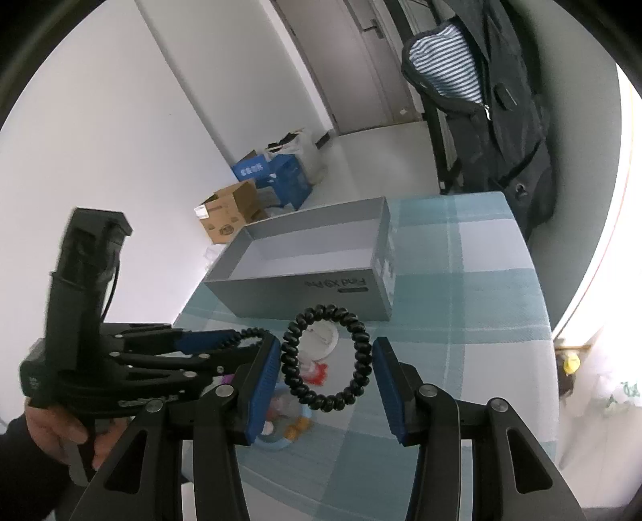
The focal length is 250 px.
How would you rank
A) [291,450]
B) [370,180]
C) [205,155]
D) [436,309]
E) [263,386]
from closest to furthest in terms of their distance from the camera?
[263,386]
[291,450]
[436,309]
[205,155]
[370,180]

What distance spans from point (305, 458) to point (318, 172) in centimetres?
159.0

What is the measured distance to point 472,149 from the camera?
29.9 centimetres

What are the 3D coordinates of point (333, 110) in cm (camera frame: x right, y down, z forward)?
(5.5, -165.7, 203.2)

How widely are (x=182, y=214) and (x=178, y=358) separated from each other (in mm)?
1090

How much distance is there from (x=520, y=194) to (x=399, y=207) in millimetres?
184

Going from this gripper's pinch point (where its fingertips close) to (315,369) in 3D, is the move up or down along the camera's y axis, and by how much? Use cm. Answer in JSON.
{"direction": "down", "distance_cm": 3.5}

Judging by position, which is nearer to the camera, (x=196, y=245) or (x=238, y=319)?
(x=238, y=319)

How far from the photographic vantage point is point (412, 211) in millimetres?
288

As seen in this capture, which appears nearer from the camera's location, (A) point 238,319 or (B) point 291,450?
(B) point 291,450

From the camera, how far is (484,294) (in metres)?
0.174

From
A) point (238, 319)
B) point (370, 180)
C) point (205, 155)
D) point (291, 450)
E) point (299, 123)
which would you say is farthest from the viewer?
point (299, 123)

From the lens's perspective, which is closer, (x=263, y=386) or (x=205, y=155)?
(x=263, y=386)

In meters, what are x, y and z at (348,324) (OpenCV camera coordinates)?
(0.010, 0.024, 0.125)

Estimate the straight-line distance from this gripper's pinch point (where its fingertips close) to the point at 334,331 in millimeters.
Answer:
82

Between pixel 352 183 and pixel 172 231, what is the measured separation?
0.985 metres

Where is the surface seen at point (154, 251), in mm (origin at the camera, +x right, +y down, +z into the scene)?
(-747, -114, 870)

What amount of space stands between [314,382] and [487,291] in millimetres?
160

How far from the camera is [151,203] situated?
834mm

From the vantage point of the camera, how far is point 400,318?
0.195 m

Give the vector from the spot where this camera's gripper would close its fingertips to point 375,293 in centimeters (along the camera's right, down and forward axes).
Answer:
(3.3, -2.5, 4.7)

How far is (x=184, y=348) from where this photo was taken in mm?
168

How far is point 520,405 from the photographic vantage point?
107 mm

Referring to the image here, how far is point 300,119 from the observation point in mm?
1805

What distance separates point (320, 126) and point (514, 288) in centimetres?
246.1

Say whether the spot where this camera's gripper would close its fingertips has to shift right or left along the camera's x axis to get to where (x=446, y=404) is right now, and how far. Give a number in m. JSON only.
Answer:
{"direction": "right", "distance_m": 0.038}

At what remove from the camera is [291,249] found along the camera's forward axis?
0.301 meters
